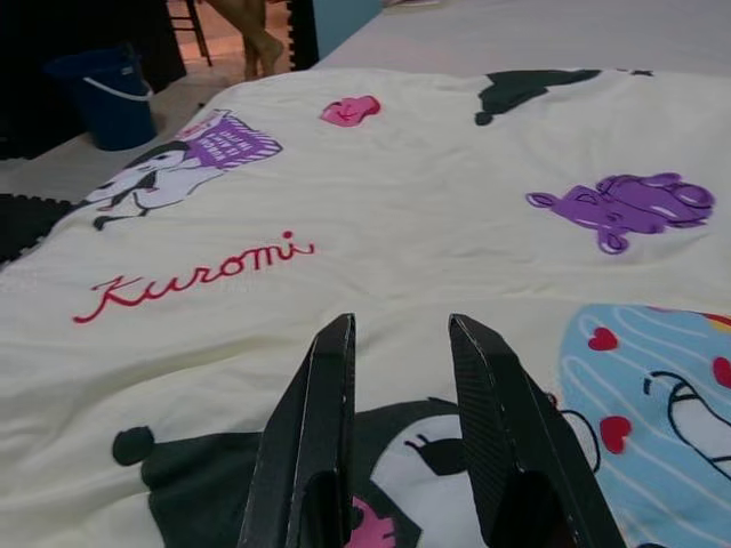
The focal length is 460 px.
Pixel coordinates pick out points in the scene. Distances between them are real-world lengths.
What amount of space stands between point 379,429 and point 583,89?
45.3 centimetres

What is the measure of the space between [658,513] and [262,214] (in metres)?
0.30

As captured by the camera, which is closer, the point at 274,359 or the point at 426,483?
the point at 426,483

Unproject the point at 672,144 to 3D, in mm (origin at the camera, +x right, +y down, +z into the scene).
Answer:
(260, -108, 401)

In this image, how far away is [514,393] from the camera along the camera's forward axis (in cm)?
8.0

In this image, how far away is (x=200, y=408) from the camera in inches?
8.64

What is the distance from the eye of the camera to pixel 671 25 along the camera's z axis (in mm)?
870

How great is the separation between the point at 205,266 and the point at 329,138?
216 mm

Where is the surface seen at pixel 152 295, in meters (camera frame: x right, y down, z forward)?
(-0.131, 0.015, 0.289)

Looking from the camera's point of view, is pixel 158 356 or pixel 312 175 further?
pixel 312 175

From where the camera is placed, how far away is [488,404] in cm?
8.3

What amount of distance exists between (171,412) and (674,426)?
21.3 cm

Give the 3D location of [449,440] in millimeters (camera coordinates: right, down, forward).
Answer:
(33, 68, 190)

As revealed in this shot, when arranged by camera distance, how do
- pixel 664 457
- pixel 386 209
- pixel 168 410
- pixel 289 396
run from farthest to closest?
pixel 386 209 > pixel 168 410 > pixel 664 457 > pixel 289 396

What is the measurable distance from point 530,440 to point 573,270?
23.4 centimetres

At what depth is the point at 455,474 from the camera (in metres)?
0.18

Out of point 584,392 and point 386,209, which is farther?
point 386,209

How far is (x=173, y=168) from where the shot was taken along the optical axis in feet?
1.45

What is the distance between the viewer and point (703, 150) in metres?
0.39

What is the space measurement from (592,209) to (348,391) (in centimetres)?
30.5

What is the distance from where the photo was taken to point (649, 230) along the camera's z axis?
306 mm

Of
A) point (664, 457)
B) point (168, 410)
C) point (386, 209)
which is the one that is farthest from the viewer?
point (386, 209)

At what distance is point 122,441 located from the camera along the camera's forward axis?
0.687 ft
